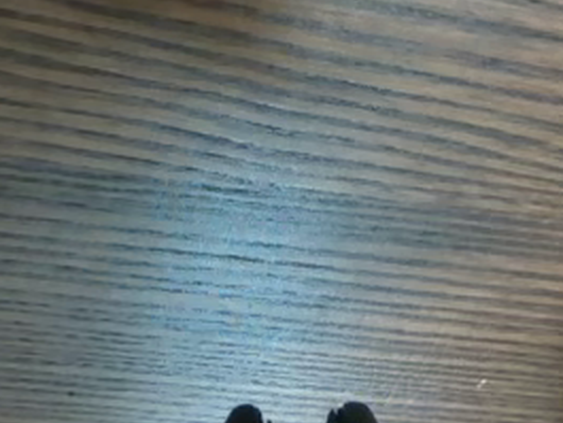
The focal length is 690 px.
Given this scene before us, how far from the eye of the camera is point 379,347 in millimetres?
156

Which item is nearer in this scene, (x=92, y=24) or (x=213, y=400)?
(x=92, y=24)

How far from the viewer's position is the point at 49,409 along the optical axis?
0.524ft

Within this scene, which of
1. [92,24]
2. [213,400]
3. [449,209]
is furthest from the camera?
[213,400]

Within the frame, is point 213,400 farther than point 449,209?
Yes

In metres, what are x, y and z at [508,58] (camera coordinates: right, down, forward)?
(0.040, -0.027, 0.121)

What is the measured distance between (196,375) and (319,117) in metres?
0.068

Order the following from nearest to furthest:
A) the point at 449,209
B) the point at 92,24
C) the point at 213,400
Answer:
1. the point at 92,24
2. the point at 449,209
3. the point at 213,400

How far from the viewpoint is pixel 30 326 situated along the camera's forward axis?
14.7cm

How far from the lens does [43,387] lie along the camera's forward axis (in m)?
0.156

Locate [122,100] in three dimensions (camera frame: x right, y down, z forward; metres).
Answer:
(-0.028, -0.019, 0.122)

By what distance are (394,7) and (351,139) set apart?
2.5cm

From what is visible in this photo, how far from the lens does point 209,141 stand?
126 mm

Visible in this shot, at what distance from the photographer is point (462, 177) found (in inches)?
5.26

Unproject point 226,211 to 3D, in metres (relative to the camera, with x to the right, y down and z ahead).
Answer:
(-0.011, 0.000, 0.134)

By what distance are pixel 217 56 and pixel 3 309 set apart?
7.1 centimetres

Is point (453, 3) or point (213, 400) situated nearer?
point (453, 3)

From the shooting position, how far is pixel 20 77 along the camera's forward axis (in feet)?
0.388

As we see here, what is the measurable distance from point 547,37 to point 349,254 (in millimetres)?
56

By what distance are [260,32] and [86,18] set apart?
0.029m

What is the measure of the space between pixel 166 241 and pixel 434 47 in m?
0.063

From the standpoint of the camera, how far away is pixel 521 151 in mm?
131

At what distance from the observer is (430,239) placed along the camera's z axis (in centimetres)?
14.1
